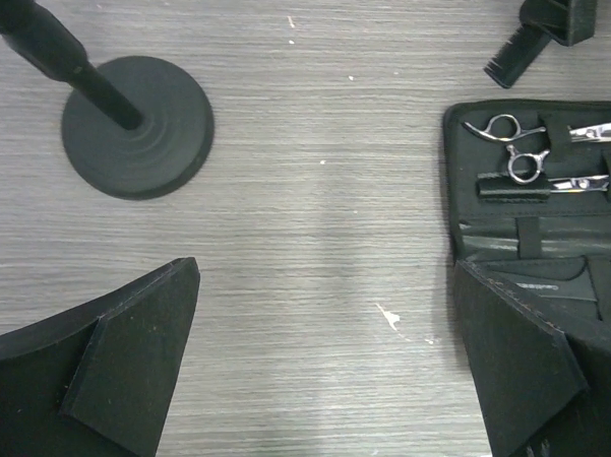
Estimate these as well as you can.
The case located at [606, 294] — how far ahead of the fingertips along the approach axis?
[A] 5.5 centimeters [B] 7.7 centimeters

B

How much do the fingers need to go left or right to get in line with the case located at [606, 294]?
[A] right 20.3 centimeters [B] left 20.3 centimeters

A

